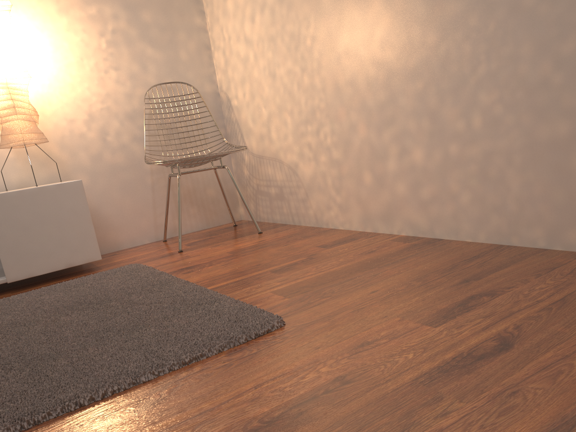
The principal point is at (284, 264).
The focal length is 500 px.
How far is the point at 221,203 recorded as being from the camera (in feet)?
10.6

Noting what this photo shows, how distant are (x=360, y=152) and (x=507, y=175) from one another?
72 cm

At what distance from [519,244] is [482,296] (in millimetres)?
509

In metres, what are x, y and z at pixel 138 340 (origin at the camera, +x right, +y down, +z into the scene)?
(-0.39, 0.20, 1.33)

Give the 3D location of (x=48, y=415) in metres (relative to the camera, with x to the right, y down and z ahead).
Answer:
(-0.48, 0.31, 1.02)

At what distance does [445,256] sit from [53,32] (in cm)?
230

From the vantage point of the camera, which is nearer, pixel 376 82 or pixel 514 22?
pixel 514 22

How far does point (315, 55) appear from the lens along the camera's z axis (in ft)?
7.58

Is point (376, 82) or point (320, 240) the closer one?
point (376, 82)

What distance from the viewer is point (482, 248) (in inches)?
69.0

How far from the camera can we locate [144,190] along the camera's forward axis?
2953 millimetres

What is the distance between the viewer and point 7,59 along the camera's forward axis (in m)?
2.27

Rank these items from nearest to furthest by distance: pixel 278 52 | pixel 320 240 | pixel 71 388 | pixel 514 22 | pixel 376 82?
pixel 71 388, pixel 514 22, pixel 376 82, pixel 320 240, pixel 278 52

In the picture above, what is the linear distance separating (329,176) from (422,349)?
1525 mm

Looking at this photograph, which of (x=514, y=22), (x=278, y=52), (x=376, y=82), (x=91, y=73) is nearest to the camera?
(x=514, y=22)

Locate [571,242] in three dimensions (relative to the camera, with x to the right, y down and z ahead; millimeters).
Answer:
(899, -69, 1553)

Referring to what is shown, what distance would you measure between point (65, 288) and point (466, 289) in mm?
1591

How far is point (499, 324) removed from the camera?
1.13 metres

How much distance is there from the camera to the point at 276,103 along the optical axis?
266 centimetres

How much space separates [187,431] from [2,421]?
41 centimetres

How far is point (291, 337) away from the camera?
124 centimetres

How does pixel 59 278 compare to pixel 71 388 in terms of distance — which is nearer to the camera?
pixel 71 388

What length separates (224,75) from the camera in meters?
3.03
